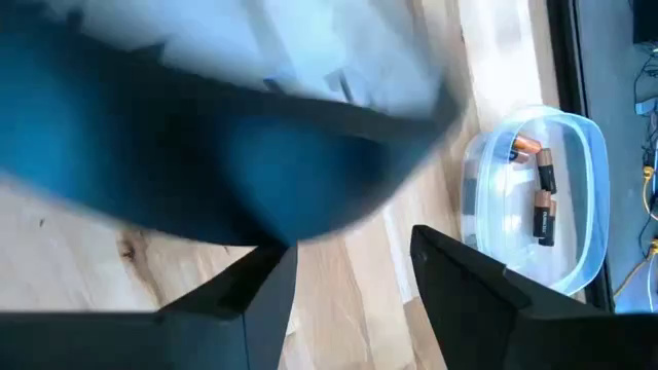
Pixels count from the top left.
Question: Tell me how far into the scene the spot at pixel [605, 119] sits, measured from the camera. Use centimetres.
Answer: Roughly 42.4 centimetres

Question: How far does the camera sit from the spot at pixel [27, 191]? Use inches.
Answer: Roughly 6.6 inches

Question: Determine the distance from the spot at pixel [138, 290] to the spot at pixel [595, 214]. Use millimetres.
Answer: Roughly 458 millimetres

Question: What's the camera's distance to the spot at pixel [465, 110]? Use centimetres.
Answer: Roughly 30.9 centimetres

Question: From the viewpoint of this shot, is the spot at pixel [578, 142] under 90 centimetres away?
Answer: Yes

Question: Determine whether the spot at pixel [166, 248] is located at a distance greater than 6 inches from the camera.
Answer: Yes

